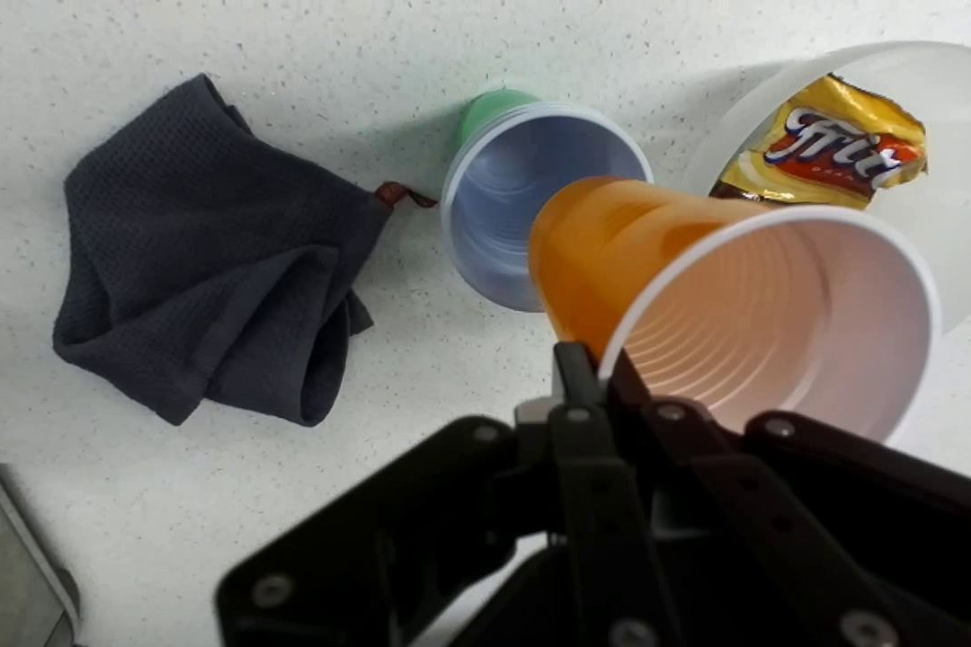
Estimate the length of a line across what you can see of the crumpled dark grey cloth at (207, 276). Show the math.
Physical size: about 17.7 cm
Opposite edges: (138, 402), (278, 149)
Size in pixels = sqrt((278 - 138)^2 + (402 - 149)^2) = 289 px
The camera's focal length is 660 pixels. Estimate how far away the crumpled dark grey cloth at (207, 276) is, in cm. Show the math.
Depth = focal length * physical size / size in pixels = 660 * 17.7 / 289 = 40.4 cm
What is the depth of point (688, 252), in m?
0.148
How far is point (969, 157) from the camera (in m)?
0.362
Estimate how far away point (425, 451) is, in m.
0.116
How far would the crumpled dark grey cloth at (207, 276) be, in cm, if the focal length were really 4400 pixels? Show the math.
Depth = focal length * physical size / size in pixels = 4400 * 17.7 / 289 = 269.5 cm
